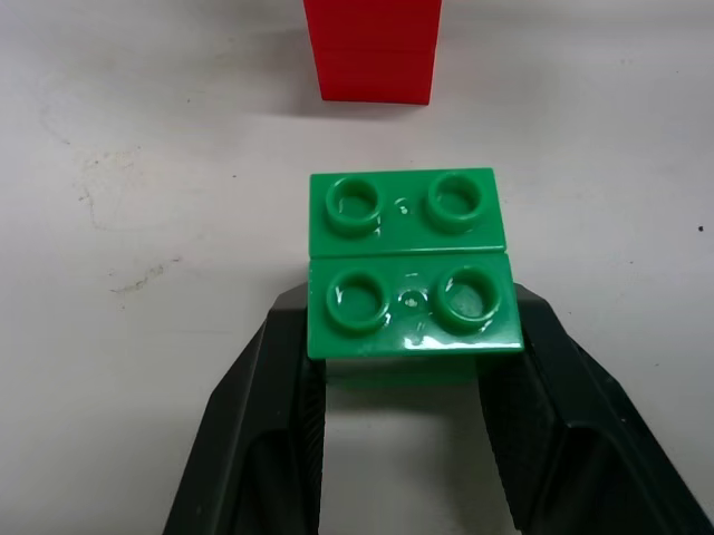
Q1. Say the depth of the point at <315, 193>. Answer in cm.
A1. roughly 8.1 cm

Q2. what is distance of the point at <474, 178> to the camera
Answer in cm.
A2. roughly 7.9 cm

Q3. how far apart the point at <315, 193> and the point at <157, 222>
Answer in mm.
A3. roughly 60 mm

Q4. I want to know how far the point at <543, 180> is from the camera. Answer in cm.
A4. roughly 11.5 cm

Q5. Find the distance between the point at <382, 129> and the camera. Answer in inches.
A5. roughly 4.9 in

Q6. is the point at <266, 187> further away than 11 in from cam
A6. no

